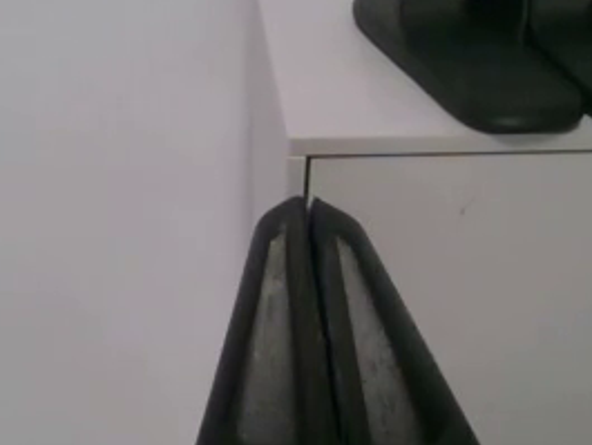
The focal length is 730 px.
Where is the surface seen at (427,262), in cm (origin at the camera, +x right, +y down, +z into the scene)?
(6.7, 2.1, 38.3)

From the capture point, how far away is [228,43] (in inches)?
22.77

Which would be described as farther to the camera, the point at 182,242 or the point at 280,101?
the point at 182,242

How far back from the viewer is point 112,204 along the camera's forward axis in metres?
0.641

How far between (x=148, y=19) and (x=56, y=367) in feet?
1.248

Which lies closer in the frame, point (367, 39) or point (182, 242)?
point (367, 39)

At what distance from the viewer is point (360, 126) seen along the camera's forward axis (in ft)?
1.121

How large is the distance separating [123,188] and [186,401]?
275 millimetres

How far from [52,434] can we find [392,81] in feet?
1.998

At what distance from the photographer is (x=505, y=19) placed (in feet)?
1.385

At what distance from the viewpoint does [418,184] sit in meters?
0.355

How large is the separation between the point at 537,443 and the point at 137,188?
38.1 cm

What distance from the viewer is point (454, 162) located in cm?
35.1

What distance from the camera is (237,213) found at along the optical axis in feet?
2.166

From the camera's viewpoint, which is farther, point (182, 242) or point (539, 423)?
point (182, 242)

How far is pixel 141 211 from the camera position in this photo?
647 mm

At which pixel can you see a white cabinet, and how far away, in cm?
(497,338), 42.6 cm

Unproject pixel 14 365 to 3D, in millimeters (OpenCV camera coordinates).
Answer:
(-295, 149, 729)
